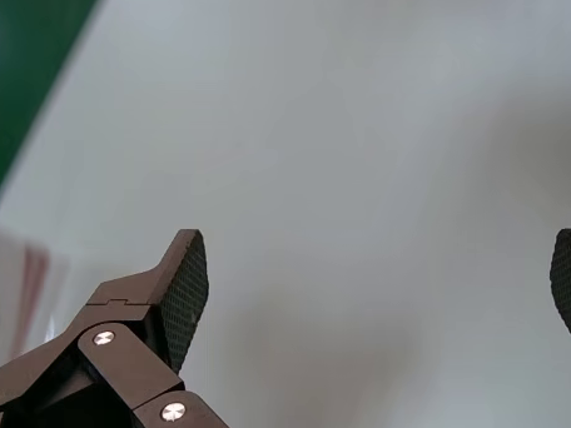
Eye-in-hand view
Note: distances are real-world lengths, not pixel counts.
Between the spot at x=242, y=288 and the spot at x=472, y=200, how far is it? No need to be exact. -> roughly 0.20 m
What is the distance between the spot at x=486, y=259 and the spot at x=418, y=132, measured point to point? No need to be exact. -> roughly 0.12 m
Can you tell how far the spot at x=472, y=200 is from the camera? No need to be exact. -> roughly 0.43 m
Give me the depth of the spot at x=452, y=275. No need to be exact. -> roughly 0.41 m
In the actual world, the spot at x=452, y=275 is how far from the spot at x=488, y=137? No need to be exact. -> roughly 0.12 m
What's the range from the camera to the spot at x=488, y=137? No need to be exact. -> roughly 0.44 m
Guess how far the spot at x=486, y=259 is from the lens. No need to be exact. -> roughly 0.42 m
